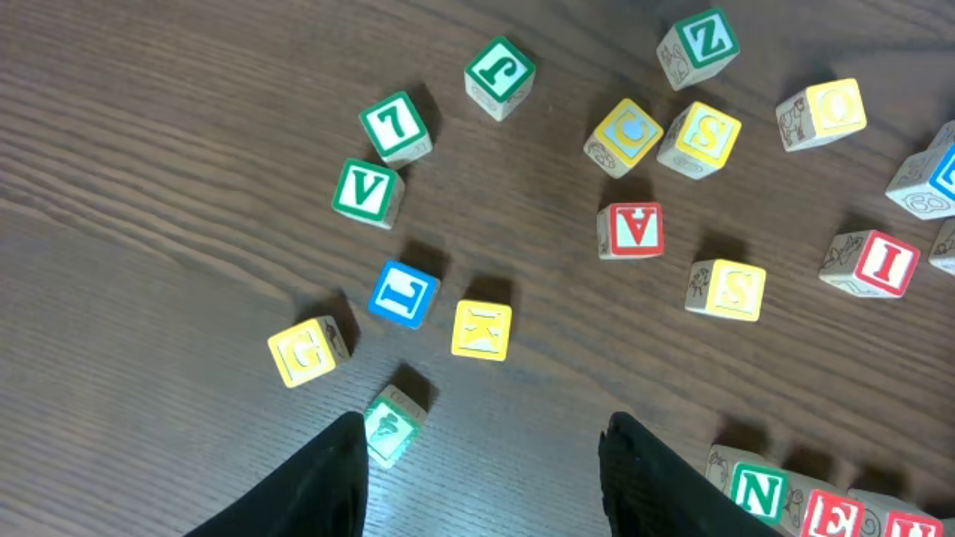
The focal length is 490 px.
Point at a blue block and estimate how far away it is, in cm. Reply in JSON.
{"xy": [406, 290], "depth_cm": 26.5}
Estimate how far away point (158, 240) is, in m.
0.297
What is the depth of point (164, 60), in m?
0.302
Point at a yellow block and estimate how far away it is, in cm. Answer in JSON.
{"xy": [482, 319], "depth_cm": 26.5}
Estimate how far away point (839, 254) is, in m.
0.285
